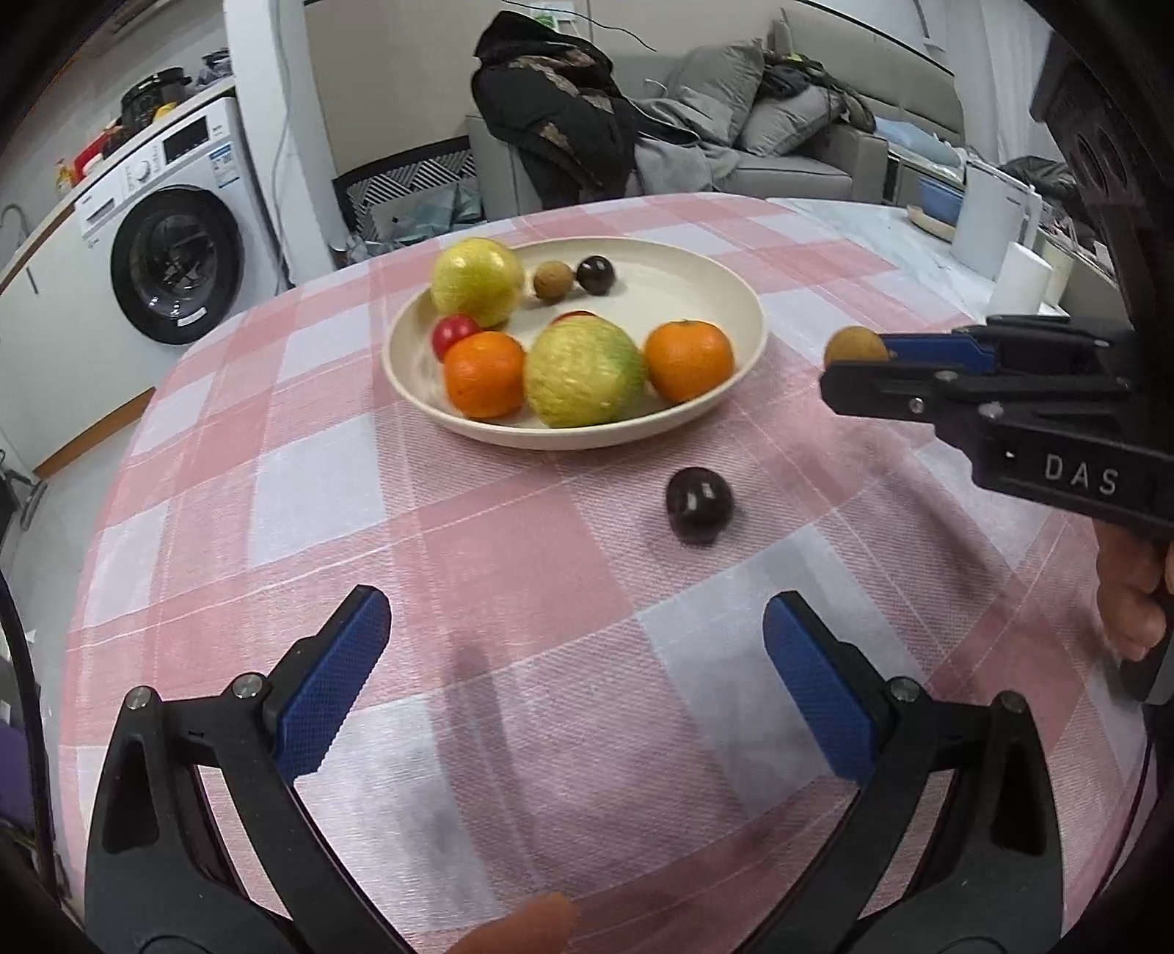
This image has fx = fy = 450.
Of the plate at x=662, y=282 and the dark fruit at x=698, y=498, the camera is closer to the dark fruit.
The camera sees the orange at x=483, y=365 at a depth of 18.0 centimetres.
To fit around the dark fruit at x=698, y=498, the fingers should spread 2.3 centimetres.
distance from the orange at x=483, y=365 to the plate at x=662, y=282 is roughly 15.0 centimetres
